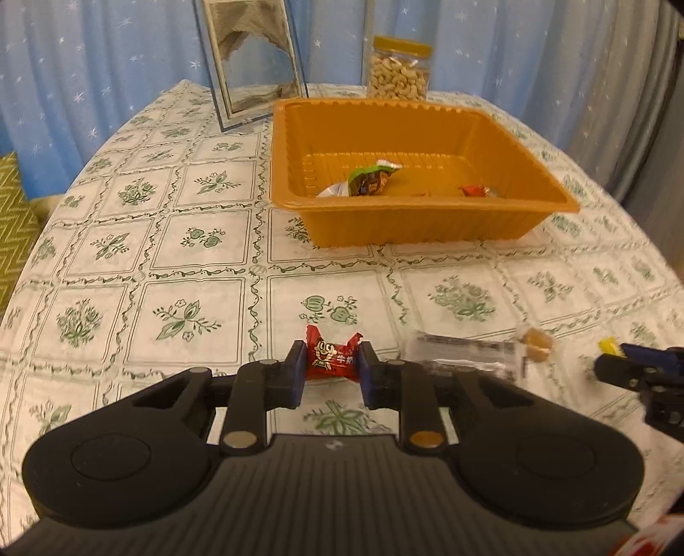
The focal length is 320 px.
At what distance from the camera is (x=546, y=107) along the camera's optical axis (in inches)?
28.69

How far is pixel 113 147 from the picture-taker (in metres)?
0.383

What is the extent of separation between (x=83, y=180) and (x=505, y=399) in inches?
19.03

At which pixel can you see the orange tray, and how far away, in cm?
(423,223), 23.5 cm

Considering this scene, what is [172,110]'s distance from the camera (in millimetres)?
485

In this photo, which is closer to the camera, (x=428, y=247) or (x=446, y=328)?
(x=446, y=328)

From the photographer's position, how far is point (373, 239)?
0.252 metres

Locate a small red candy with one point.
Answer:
(475,190)

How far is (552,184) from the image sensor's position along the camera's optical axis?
0.249 m

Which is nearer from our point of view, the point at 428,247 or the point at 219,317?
the point at 219,317

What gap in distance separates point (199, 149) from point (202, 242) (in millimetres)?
183

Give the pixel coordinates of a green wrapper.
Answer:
(369, 177)

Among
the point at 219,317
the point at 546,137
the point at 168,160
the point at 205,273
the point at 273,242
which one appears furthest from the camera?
the point at 546,137

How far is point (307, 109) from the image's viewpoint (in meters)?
0.327

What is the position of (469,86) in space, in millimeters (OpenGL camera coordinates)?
(356, 486, -684)

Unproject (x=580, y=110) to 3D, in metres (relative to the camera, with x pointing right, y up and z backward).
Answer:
(0.908, 0.590, -0.796)

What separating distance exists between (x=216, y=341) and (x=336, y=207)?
11.4 cm

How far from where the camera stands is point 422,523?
38 mm

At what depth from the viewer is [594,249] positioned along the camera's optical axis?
0.926 ft

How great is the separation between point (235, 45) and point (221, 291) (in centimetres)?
35.3
